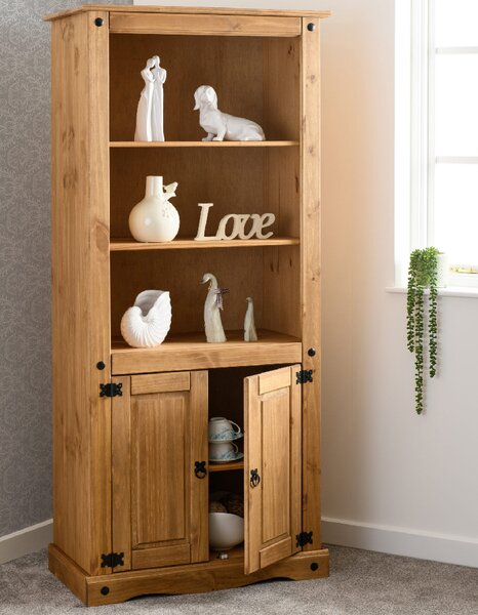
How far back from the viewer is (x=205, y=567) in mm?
3105

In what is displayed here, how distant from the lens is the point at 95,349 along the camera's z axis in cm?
294

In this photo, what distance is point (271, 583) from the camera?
3.17 meters

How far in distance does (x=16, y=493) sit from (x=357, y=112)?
173cm

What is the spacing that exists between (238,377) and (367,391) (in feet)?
1.47

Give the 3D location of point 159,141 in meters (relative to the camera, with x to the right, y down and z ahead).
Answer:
(-0.24, -0.49, 2.98)

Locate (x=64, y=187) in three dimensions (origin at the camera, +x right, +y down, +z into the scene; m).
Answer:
(-0.53, -0.37, 3.07)

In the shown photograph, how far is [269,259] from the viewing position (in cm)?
342

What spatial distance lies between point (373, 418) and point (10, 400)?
123cm

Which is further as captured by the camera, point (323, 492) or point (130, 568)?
point (323, 492)

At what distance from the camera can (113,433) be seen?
2984mm

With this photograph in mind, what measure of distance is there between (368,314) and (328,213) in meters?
0.37

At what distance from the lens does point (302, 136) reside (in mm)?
3082

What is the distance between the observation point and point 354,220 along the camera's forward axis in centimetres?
344

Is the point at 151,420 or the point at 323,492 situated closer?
the point at 151,420

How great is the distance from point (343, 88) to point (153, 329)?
42.4 inches

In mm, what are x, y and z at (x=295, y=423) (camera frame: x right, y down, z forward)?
(179, 366, 3152)

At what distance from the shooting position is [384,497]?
348cm

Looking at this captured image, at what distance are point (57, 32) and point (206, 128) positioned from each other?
0.54 metres

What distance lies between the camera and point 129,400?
2.99 meters
